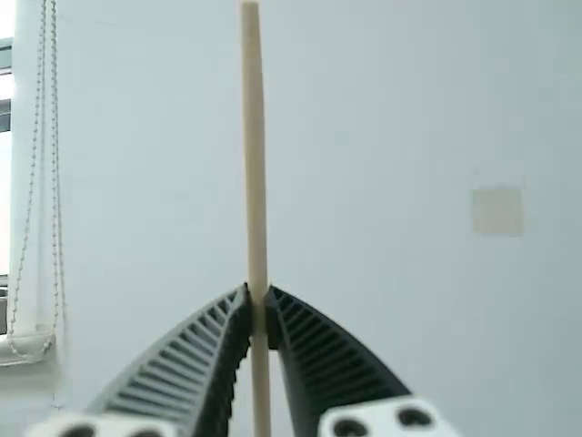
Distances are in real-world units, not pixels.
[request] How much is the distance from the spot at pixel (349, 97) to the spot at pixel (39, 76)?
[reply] approximately 427 mm
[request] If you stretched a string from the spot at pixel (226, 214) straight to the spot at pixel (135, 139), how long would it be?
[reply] approximately 164 mm
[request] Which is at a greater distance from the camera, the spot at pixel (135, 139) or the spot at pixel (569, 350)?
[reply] the spot at pixel (135, 139)
